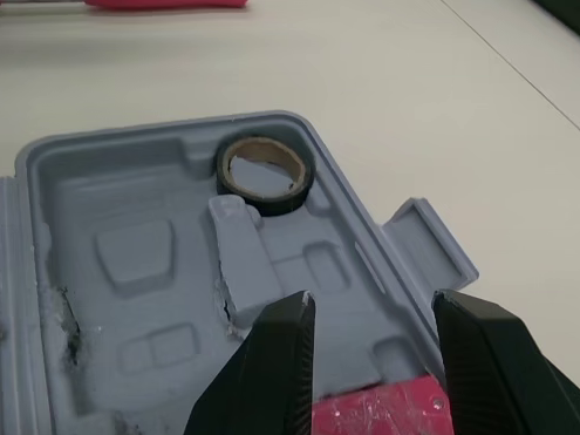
How far back from the lens is the tape roll at [254, 149], in cm?
=> About 20.6 cm.
Is the tape roll at [254, 149] more than 2 cm in width?
=> Yes.
